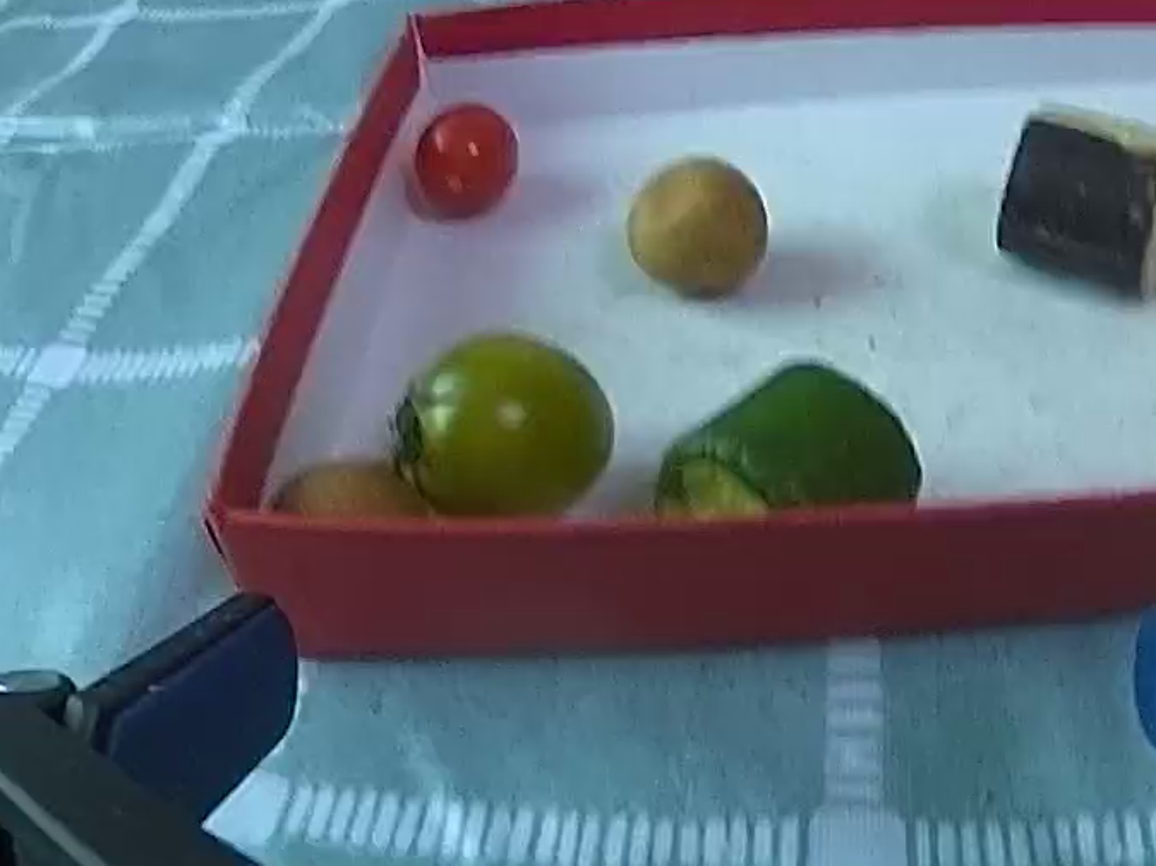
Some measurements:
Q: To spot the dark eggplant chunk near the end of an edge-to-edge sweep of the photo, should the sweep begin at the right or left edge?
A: left
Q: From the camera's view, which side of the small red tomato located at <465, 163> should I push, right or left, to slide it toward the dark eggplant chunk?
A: left
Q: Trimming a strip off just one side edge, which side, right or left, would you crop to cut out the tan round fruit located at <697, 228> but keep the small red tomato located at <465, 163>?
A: right
